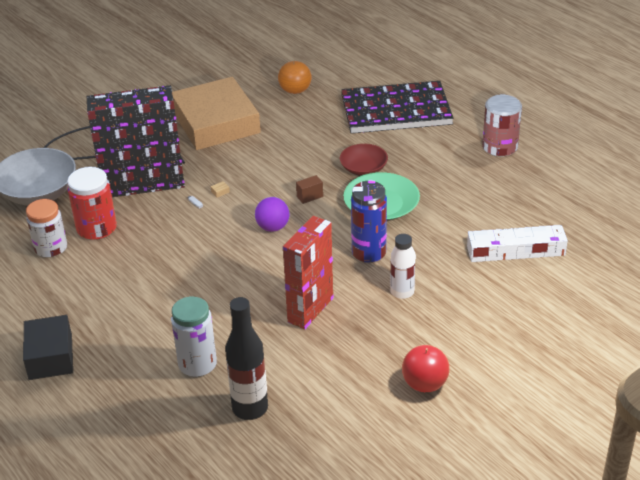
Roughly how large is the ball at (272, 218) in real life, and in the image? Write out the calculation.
Real span ≈ 6.5 cm
Edge pixels: (272, 197), (272, 231)
Apparent span = 231 - 197 = 34 px
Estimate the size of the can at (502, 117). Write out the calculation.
Real span ≈ 12.5 cm
Edge pixels: (499, 156), (504, 95)
Apparent span = √((504 - 499)² + (156 - 95)²) = 61 px
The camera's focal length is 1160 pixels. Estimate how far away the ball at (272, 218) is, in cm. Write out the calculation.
Distance = focal length × real span / apparent span = 1160 × 6.5 / 34 = 221.8 cm
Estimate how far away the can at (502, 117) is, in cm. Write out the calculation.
Distance = focal length × real span / apparent span = 1160 × 12.5 / 61 = 237.7 cm
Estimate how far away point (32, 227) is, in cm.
215.4
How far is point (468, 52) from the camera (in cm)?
272.4
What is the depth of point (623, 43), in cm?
273.4
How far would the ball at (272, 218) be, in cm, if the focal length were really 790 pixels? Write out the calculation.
Distance = focal length × real span / apparent span = 790 × 6.5 / 34 = 151.0 cm
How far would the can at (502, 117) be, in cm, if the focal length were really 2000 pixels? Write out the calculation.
Distance = focal length × real span / apparent span = 2000 × 12.5 / 61 = 409.8 cm
